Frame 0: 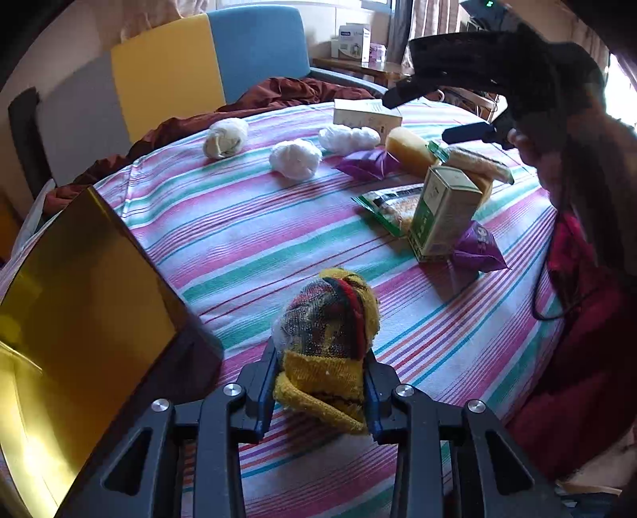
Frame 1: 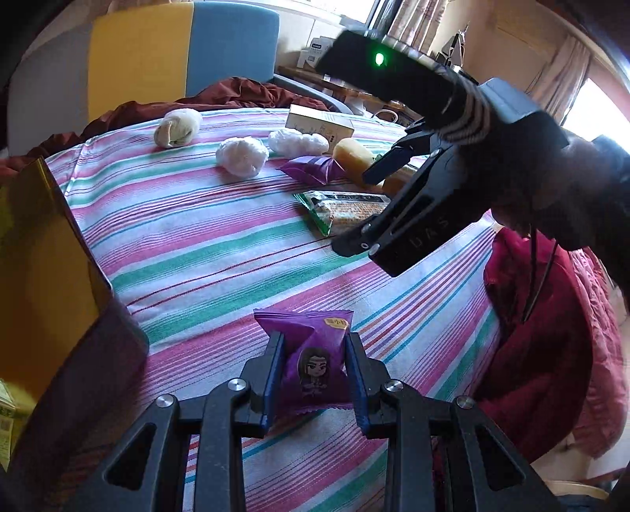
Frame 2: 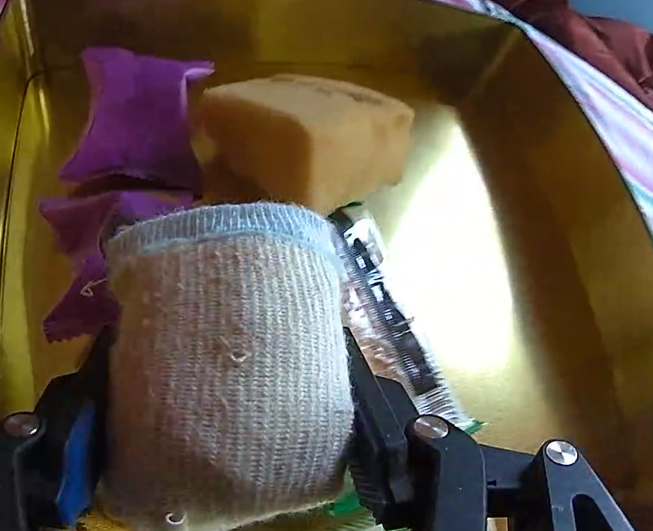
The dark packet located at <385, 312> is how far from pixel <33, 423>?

10.9 centimetres

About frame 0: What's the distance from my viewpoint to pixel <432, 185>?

14.7 centimetres

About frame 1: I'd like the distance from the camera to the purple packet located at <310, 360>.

10.1 centimetres

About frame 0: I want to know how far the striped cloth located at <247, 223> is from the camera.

20.6 centimetres

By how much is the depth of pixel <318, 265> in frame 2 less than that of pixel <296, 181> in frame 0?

14.4 centimetres

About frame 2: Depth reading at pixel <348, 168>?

15.4 centimetres

